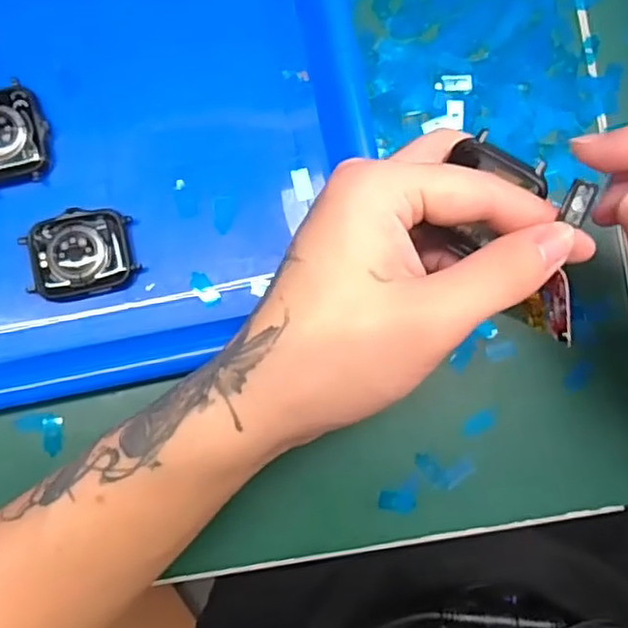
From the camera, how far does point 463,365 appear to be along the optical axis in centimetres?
29.4

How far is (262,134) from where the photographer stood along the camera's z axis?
0.299m

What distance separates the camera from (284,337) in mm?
191

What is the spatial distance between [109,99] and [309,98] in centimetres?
9.5

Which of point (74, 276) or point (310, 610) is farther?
point (310, 610)

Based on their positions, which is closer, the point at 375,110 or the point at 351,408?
the point at 351,408

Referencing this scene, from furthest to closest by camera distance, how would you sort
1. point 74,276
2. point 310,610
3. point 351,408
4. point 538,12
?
1. point 310,610
2. point 538,12
3. point 74,276
4. point 351,408

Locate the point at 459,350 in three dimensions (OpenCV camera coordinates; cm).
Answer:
(7.0, 1.7, 29.5)

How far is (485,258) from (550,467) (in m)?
0.146

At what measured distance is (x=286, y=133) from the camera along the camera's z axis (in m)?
0.298

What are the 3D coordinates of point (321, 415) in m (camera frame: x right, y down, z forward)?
(0.003, 0.031, 0.193)

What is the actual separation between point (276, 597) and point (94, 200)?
0.939ft

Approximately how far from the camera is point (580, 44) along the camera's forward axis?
308mm

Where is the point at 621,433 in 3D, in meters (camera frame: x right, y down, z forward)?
(0.149, 0.057, 0.297)

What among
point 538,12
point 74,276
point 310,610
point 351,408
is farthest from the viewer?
point 310,610

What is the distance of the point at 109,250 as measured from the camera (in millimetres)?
283

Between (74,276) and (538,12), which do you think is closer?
(74,276)

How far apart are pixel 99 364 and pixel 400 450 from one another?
14.4cm

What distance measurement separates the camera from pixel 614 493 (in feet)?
0.959

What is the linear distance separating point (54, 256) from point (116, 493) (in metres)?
0.122

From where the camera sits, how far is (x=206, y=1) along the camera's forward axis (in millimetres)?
299

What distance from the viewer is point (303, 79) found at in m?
0.299

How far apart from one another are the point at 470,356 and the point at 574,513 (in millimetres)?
87
